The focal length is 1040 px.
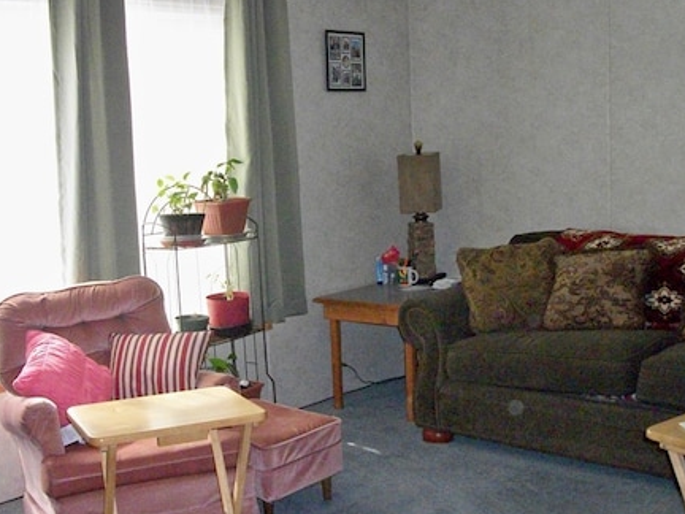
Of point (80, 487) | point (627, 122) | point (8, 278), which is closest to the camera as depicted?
point (80, 487)

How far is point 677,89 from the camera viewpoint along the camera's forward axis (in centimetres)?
510

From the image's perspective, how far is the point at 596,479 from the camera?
13.9 feet

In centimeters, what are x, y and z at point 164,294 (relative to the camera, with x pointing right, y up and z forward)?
(-79, -17, 460)

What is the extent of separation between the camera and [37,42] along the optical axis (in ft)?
13.9

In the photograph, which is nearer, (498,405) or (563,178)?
(498,405)

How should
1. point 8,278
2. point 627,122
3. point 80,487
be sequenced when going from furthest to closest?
1. point 627,122
2. point 8,278
3. point 80,487

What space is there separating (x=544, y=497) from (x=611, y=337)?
770 mm

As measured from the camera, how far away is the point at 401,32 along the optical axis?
6036mm

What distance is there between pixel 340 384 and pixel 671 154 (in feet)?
6.67

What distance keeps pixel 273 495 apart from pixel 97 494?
28.4 inches

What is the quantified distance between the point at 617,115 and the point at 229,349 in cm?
229

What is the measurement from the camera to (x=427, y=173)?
5.63m

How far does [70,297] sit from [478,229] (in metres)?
2.68

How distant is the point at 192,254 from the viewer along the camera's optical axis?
16.2ft

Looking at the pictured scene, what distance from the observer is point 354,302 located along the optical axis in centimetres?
531

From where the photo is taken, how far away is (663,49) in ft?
16.8

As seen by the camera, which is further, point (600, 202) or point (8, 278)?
point (600, 202)

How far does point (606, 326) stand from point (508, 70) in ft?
5.63

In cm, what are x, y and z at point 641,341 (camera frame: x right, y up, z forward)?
(123, -35, 433)

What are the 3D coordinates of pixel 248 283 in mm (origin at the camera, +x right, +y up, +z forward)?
(-458, -127, 5041)

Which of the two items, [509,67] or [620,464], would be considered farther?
[509,67]

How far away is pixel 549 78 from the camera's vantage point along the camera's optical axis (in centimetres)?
553
